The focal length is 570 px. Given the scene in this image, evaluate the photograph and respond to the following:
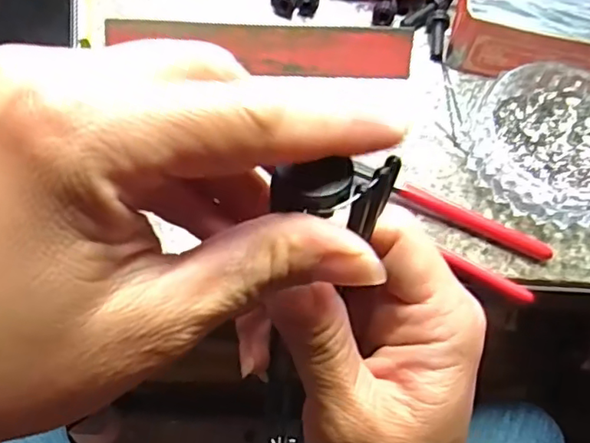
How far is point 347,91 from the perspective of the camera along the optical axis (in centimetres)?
45.5

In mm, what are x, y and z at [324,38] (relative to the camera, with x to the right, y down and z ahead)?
(20, -135, 448)

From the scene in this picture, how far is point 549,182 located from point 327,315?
313 millimetres

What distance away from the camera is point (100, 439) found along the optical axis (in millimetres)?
864

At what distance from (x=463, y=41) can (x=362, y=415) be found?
14.64 inches

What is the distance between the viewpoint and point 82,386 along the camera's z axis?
0.361ft

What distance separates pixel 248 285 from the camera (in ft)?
0.417

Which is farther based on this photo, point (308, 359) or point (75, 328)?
point (308, 359)

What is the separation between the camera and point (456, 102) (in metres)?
0.466

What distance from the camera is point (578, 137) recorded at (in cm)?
44.7

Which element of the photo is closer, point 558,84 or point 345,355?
point 345,355

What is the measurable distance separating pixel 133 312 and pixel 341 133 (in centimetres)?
5.9

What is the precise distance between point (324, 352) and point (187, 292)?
5.8 cm

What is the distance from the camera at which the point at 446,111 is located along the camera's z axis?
18.12 inches

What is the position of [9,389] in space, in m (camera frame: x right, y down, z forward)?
(-0.055, 0.032, 0.104)

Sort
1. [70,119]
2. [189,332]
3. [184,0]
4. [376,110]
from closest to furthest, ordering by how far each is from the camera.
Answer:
[70,119], [189,332], [376,110], [184,0]

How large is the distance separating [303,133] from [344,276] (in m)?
0.034

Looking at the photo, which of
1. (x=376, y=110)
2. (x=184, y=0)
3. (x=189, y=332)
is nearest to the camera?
(x=189, y=332)

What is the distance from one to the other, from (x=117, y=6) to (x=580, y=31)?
36.2 cm

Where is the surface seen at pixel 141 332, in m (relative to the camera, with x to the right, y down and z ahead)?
(-0.031, 0.023, 0.114)

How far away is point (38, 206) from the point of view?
0.324 feet

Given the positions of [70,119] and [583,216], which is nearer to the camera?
[70,119]

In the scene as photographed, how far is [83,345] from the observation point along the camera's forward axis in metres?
0.107
